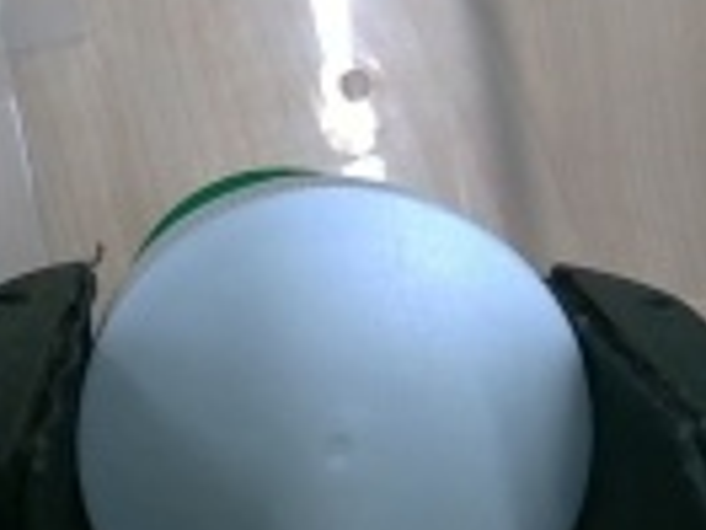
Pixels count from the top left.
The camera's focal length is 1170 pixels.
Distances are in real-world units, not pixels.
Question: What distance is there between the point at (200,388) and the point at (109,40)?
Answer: 15.9 cm

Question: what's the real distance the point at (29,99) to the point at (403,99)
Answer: 7.6 cm

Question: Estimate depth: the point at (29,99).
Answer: 22.8 cm

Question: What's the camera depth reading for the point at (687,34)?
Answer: 25.2 cm

